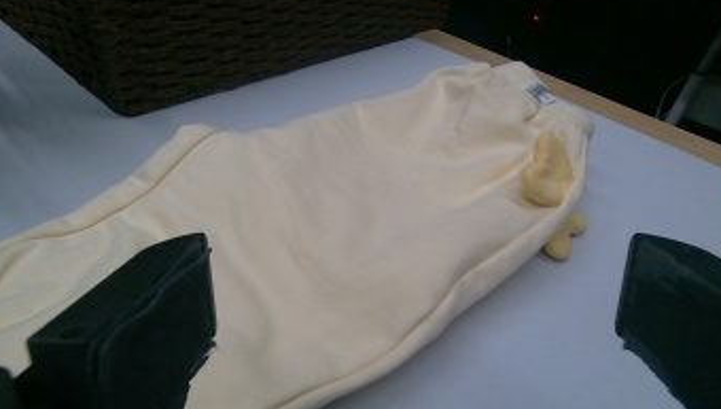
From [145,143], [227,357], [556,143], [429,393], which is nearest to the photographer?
[227,357]

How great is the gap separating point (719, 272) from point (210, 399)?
0.452ft

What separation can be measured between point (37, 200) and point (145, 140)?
0.073m

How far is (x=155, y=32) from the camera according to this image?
0.305m

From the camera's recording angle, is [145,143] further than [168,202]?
Yes

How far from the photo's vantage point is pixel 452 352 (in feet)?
0.645

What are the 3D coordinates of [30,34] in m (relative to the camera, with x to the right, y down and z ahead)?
(-0.264, -0.136, 0.383)

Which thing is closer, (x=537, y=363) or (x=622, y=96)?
(x=537, y=363)

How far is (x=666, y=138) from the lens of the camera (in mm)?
424

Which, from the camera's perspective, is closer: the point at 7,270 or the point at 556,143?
the point at 7,270

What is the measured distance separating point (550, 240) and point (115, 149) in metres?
0.263

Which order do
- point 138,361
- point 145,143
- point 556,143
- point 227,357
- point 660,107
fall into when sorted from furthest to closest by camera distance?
point 660,107, point 145,143, point 556,143, point 227,357, point 138,361

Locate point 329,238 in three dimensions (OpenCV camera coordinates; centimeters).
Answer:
(-1.3, 1.5, 20.5)

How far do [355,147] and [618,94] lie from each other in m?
1.703

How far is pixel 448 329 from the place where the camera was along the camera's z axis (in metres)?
0.206

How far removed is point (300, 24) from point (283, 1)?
0.087 feet

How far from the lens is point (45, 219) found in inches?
9.31

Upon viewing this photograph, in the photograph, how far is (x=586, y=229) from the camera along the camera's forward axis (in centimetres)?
27.3

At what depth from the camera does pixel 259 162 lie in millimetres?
235

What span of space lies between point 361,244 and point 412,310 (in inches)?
1.61

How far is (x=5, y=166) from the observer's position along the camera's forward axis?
0.873 feet

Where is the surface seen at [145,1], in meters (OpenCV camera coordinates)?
(-0.132, -0.125, 0.291)

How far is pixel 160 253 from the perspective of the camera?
0.084 metres
